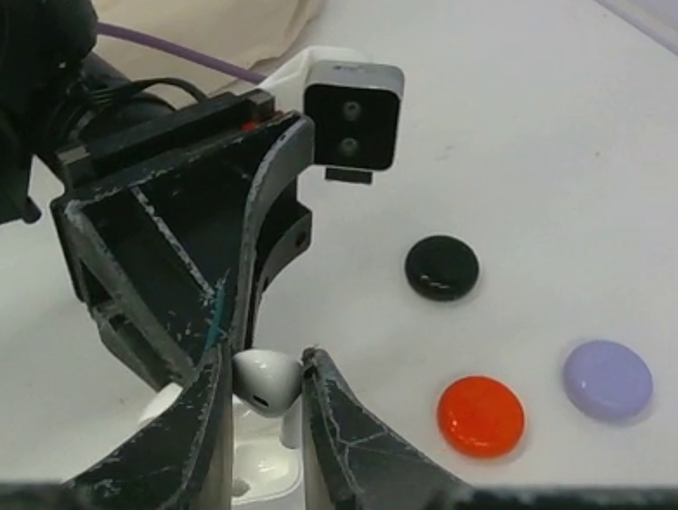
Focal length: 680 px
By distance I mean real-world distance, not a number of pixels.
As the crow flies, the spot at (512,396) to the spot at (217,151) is 24.2 cm.
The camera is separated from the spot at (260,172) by 23.5 cm.
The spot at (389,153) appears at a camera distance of 30.4 cm.
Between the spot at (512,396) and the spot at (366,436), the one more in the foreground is the spot at (366,436).
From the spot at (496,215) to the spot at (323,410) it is 42.1 cm.
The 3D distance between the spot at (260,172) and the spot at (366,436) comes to 15.4 cm.
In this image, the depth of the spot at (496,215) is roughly 50.5 cm.
